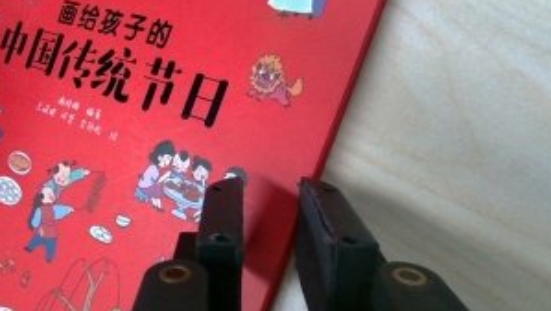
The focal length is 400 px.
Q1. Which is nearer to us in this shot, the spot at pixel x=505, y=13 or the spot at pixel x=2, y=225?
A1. The spot at pixel x=505, y=13.

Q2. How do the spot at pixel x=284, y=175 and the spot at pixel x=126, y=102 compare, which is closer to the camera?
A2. The spot at pixel x=284, y=175.

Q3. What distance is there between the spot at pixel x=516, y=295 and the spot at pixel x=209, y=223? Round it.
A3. ~3 inches.

